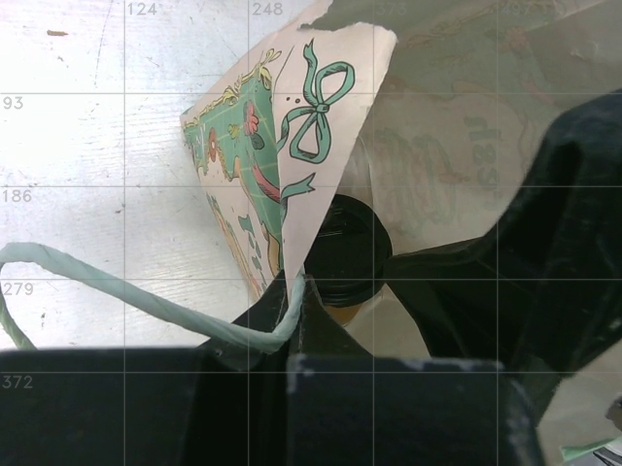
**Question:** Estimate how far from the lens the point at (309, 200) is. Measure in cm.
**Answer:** 9.6cm

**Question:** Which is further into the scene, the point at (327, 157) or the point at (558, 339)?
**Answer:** The point at (327, 157)

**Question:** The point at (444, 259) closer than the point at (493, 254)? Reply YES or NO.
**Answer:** NO

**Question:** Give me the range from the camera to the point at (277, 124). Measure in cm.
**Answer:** 10.4cm

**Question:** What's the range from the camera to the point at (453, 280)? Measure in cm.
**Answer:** 11.6cm

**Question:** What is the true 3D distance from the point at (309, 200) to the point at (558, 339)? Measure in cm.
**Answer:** 6.0cm

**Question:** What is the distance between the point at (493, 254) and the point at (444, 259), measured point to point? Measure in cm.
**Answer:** 2.5cm

